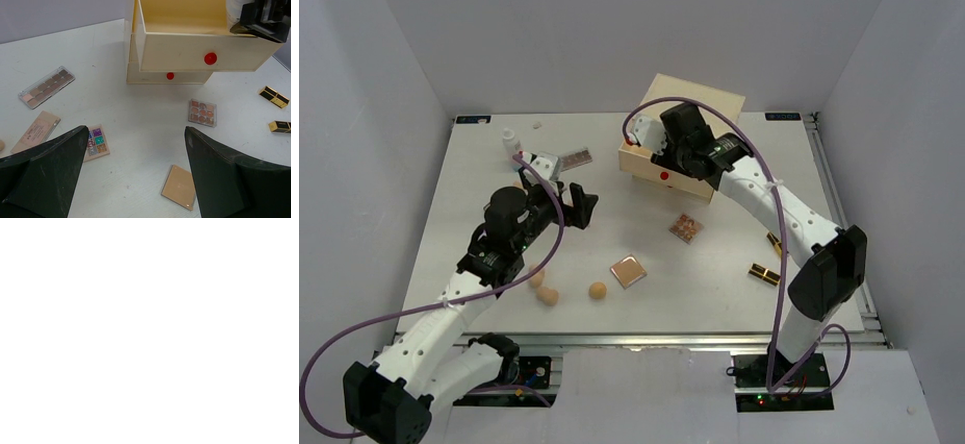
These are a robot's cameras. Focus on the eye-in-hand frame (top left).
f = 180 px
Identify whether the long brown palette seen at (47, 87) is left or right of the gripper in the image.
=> left
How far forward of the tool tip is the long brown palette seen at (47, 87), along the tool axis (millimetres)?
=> 239
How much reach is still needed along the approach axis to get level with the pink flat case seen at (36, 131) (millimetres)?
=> 121
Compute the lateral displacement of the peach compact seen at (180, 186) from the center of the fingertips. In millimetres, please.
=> right: 85
